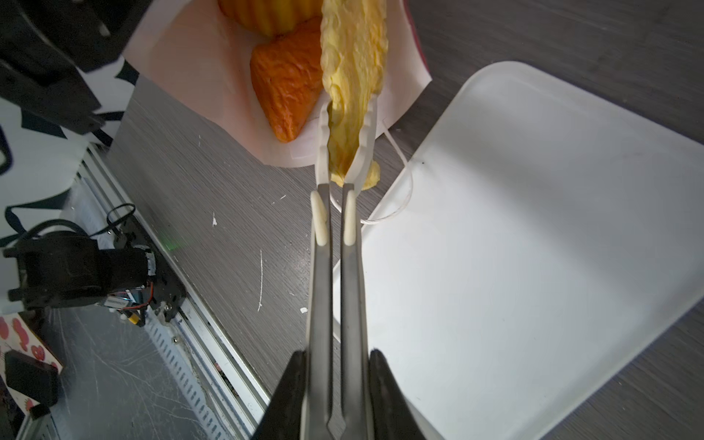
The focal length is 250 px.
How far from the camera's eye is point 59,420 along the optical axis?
1.739 feet

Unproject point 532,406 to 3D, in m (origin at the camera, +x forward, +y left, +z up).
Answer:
(0.214, -0.171, -0.150)

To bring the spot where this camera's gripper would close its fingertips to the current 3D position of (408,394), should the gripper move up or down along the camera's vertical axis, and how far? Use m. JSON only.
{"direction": "down", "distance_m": 0.116}

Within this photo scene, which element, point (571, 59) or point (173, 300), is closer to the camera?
point (571, 59)

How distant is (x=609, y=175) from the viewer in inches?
7.84

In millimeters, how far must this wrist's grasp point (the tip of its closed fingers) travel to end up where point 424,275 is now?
182

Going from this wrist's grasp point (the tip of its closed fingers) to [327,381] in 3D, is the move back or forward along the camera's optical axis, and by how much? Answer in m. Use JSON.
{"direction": "back", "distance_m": 0.024}

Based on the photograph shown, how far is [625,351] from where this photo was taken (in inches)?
7.53

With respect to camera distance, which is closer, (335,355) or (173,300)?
(335,355)

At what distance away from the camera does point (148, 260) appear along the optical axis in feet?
1.327

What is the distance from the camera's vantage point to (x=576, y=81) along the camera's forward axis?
0.212 metres

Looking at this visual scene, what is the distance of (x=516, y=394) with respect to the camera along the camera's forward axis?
0.717ft

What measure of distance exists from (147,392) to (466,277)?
0.527 meters

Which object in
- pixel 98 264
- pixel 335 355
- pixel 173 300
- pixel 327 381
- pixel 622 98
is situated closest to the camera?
pixel 327 381

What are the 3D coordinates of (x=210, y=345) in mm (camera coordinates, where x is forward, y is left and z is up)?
(369, 188, -172)

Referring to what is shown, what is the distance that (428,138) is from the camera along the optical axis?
0.249m

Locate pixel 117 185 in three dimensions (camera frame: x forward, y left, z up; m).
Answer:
(0.480, 0.427, 0.069)

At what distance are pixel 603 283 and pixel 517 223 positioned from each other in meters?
0.073

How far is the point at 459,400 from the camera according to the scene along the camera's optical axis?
0.236 m

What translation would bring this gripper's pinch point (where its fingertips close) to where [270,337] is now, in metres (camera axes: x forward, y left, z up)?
(0.235, 0.087, -0.092)

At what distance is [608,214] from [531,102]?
0.351ft

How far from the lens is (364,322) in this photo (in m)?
0.083

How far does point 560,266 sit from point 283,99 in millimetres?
294

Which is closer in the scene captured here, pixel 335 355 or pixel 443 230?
pixel 443 230

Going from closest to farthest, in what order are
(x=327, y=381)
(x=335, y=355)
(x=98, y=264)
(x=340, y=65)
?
1. (x=327, y=381)
2. (x=340, y=65)
3. (x=335, y=355)
4. (x=98, y=264)

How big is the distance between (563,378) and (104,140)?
0.828m

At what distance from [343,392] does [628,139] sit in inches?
11.15
